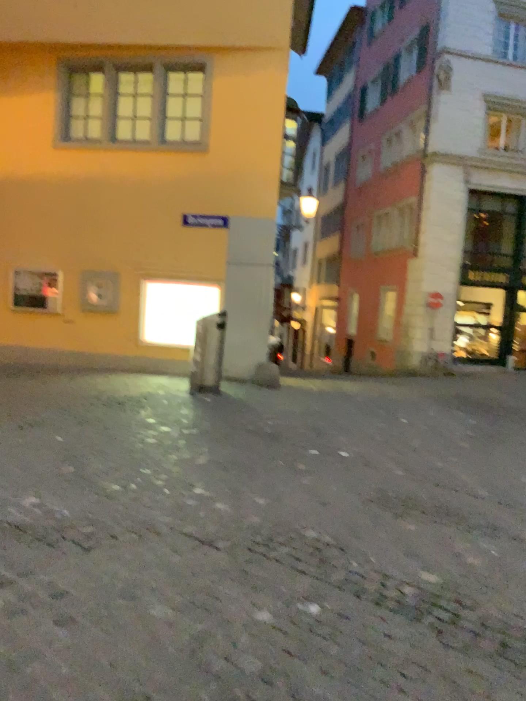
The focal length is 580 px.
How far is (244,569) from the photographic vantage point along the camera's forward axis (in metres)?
2.85

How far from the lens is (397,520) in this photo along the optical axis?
144 inches

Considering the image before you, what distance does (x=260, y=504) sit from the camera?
381cm

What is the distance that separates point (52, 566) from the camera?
2.77m

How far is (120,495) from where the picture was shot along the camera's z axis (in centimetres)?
380

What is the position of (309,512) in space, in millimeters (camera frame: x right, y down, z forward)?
(304, 1080, 3717)

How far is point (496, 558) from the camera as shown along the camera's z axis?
3193 millimetres

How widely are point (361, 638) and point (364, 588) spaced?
1.38 feet

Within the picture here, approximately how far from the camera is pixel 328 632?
2326 mm

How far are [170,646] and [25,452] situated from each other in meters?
2.91

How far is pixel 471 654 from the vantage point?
225 centimetres

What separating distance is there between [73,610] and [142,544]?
2.29ft

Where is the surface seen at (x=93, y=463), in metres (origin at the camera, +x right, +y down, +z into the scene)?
(-1.29, 0.92, 4.47)

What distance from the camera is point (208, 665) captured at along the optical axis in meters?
2.08

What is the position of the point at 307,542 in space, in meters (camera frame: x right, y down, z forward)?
(0.25, 1.11, 3.23)
